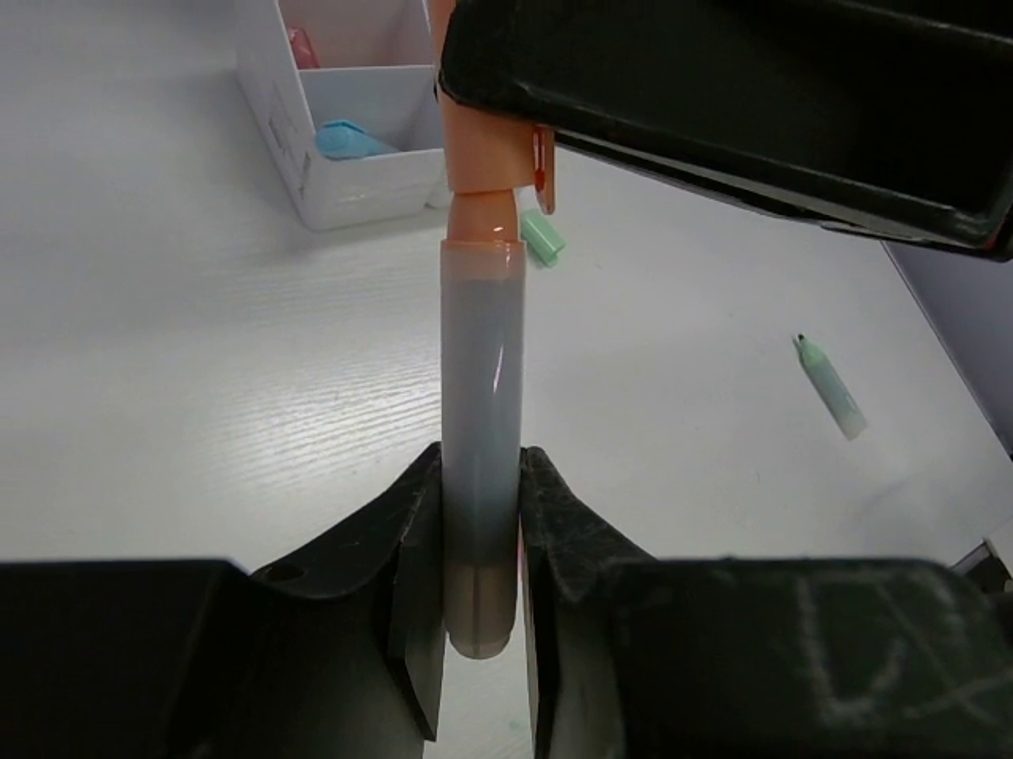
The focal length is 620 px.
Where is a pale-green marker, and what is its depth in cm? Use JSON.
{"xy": [820, 372], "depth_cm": 57.3}
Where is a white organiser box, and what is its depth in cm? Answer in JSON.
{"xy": [374, 79], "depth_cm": 37.3}
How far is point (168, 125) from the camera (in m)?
0.40
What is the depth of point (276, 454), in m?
0.35
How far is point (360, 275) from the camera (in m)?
0.41
